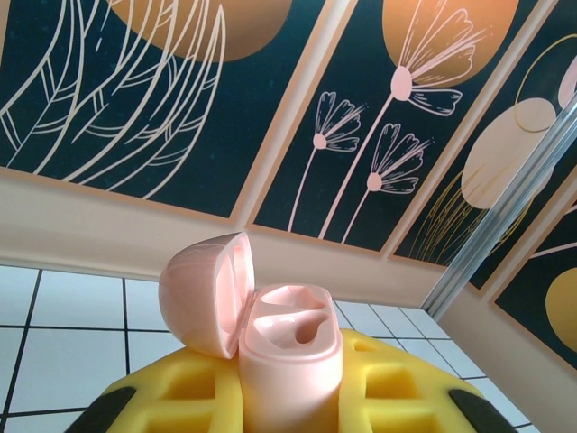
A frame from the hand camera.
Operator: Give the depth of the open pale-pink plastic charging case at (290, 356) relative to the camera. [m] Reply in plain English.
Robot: The estimated depth of the open pale-pink plastic charging case at (290, 356) from the camera is 0.062m.
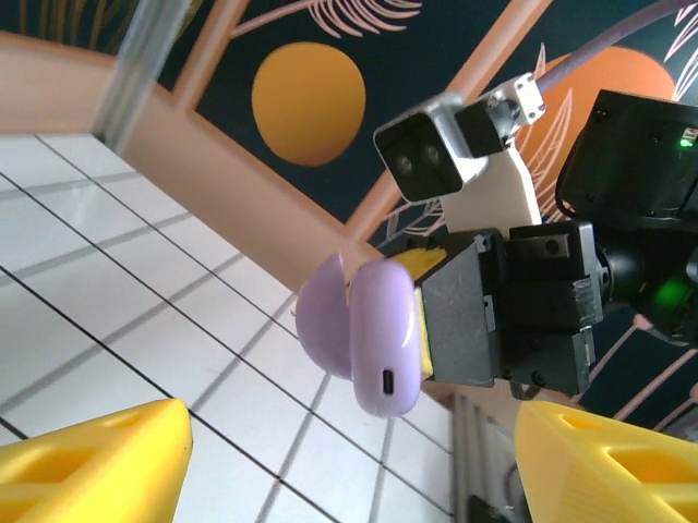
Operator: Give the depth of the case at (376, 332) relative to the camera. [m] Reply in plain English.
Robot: The estimated depth of the case at (376, 332) from the camera is 0.120m.
